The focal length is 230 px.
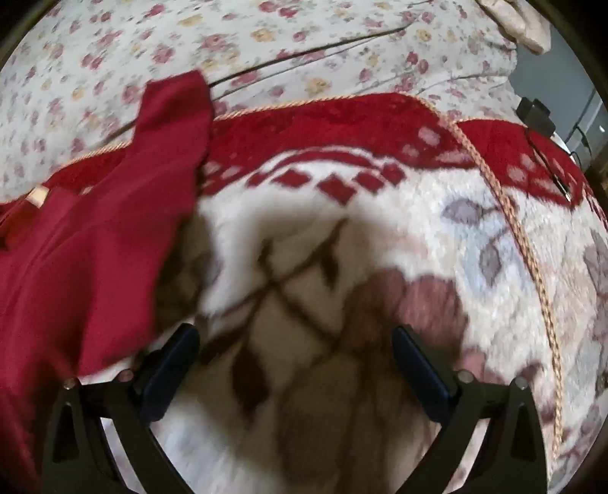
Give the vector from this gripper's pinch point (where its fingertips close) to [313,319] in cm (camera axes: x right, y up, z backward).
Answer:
(0.7, 1.2, 3.7)

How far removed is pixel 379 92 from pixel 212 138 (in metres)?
0.16

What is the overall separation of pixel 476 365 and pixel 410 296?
0.178 ft

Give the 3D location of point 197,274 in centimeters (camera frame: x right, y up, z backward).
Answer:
(-4.9, -0.8, -11.2)

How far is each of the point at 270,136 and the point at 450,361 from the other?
0.19 m

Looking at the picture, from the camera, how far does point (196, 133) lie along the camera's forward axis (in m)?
0.18

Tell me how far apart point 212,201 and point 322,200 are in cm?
6.8

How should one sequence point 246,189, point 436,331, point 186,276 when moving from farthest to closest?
point 246,189, point 186,276, point 436,331

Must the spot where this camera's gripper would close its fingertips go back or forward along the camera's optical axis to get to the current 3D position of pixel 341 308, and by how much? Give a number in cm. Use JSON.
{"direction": "back", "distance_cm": 3.5}

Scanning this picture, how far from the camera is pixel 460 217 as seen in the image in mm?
113

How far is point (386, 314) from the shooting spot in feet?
0.31

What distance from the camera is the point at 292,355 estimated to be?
3.39 inches

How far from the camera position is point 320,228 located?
0.365 ft

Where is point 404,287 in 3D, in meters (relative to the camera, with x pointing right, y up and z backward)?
(0.052, -0.013, -0.100)

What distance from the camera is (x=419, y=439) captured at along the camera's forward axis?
0.217 ft

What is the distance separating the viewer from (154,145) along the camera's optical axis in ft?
0.55

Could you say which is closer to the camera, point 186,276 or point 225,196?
point 186,276

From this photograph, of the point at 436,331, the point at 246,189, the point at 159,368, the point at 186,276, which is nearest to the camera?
the point at 159,368

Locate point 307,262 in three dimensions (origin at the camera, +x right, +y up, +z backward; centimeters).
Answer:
(0.6, -0.1, -10.3)

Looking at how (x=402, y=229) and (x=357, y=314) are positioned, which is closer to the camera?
(x=357, y=314)

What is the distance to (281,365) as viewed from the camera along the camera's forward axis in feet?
0.28

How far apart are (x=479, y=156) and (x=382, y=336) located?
143 millimetres

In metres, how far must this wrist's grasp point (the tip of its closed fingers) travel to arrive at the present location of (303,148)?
0.11

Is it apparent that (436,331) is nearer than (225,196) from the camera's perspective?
Yes

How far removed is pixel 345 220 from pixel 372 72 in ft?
0.65

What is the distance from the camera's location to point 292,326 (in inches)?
3.59

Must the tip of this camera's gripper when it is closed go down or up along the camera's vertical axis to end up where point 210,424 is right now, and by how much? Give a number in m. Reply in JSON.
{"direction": "down", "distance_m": 0.031}
